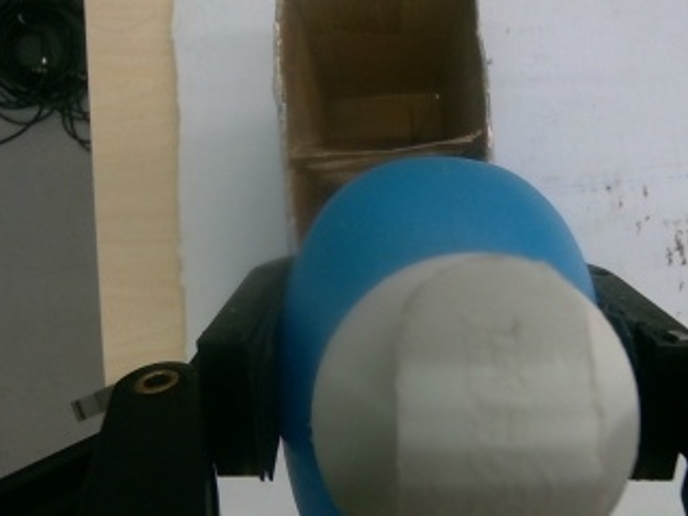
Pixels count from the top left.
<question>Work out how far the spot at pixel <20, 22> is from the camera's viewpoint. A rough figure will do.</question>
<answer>Its depth is about 115 cm.</answer>
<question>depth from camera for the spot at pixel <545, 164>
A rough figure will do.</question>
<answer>Around 39 cm.</answer>
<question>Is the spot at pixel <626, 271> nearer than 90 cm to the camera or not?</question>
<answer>Yes.</answer>
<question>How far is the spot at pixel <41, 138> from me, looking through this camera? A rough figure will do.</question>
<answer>118 cm, roughly.</answer>
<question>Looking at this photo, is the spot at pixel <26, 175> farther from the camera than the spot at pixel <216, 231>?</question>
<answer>Yes.</answer>
